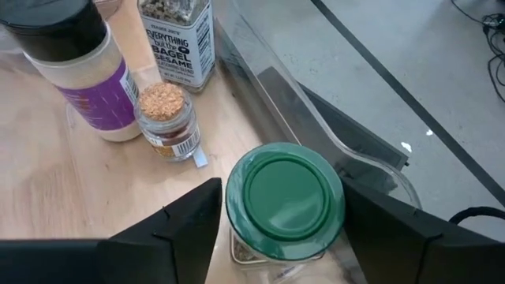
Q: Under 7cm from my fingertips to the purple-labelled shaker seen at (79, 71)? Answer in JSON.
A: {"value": false}
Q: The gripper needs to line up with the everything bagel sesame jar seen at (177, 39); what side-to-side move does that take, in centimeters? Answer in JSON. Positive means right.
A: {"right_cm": -6.7}
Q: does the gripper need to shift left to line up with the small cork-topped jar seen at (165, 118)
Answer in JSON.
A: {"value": true}
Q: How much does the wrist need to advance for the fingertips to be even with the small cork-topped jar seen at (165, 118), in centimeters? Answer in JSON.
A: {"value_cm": 7.0}
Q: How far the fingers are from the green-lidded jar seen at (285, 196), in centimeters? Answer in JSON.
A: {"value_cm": 2.1}
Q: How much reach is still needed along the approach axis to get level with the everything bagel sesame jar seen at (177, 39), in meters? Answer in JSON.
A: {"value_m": 0.109}
